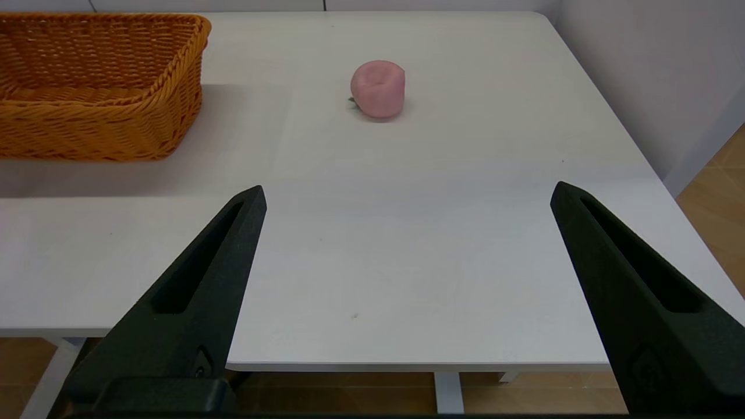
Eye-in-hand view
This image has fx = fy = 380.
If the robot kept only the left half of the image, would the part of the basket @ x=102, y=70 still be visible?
yes
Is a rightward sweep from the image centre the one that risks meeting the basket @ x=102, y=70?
no
